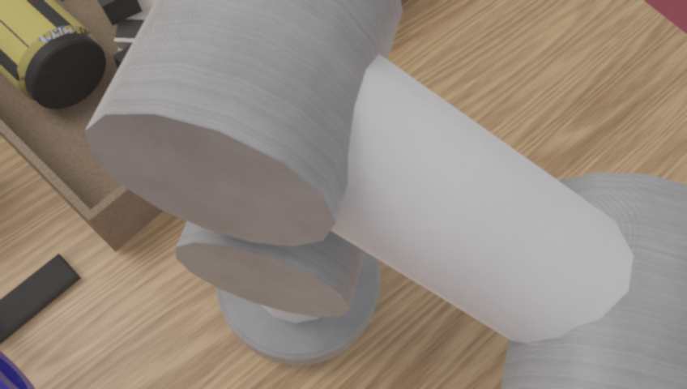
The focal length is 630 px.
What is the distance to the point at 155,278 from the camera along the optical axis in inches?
22.80

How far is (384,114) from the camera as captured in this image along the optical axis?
268 mm

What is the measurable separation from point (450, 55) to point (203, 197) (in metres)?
0.48

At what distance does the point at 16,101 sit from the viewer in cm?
65.0

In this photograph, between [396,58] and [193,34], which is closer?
[193,34]

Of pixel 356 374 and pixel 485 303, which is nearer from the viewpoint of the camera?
pixel 485 303

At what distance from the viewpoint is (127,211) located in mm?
557

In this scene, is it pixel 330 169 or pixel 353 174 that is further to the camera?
pixel 353 174

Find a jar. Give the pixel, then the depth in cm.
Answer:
(49, 53), 57.6 cm

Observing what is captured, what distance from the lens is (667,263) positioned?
1.008 ft

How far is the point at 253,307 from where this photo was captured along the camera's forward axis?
535 millimetres

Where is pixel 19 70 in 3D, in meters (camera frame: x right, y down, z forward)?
(-0.300, -0.114, 0.584)

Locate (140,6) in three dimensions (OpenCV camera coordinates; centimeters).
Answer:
(-21.8, -20.1, 67.7)

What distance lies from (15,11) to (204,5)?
0.44 metres

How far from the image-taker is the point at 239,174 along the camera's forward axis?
247 millimetres

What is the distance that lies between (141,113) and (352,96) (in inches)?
3.33

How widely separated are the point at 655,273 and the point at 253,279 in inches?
8.58

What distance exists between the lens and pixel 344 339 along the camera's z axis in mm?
528
